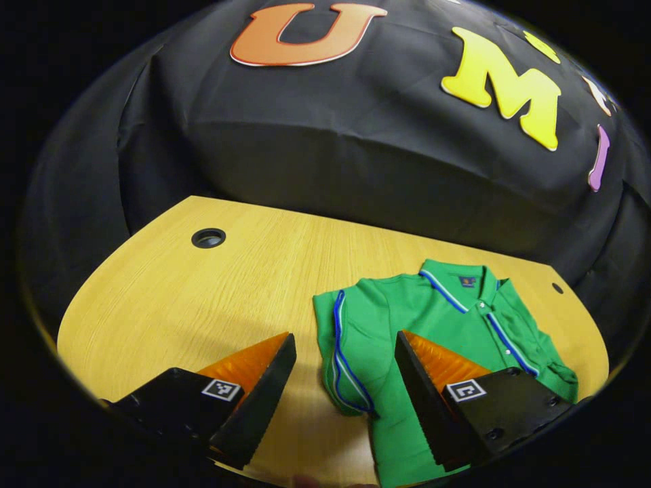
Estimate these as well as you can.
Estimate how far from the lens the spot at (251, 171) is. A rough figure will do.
15 inches

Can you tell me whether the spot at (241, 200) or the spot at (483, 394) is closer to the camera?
the spot at (483, 394)

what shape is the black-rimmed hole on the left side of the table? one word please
round

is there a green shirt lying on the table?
yes, there is

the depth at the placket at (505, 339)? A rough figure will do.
7 inches

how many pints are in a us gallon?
there are 8 pints in a us gallon.

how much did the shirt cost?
can't tell from the photo

